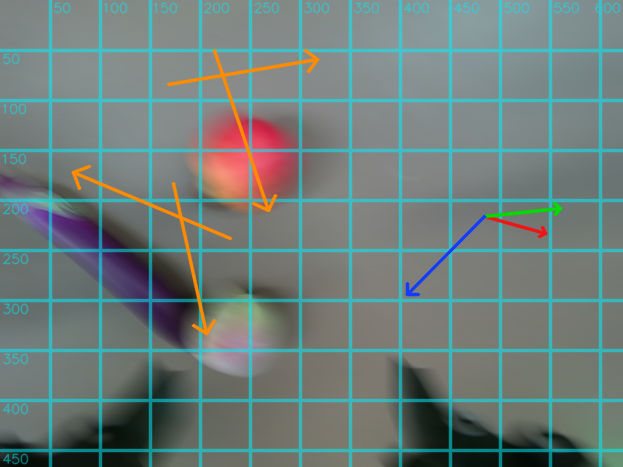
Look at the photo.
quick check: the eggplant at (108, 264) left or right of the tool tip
Left.
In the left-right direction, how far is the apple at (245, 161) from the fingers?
Left: 1.5 in.
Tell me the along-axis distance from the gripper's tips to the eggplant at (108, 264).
7.3 in.
